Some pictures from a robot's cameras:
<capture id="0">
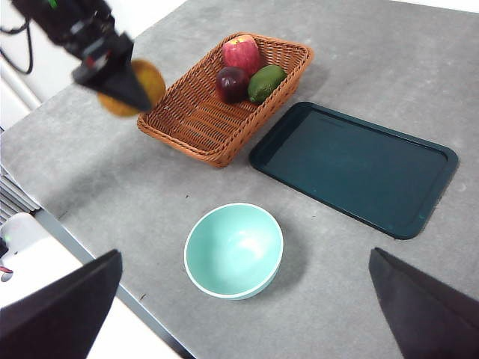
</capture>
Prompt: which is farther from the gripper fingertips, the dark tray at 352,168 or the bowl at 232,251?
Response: the dark tray

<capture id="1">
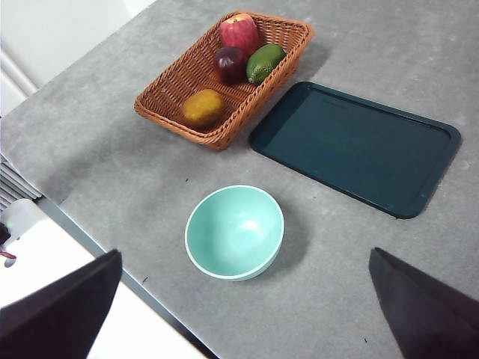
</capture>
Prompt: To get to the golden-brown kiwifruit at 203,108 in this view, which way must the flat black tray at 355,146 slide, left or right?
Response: left

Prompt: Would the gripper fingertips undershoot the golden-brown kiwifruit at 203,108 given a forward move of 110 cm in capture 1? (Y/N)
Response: N

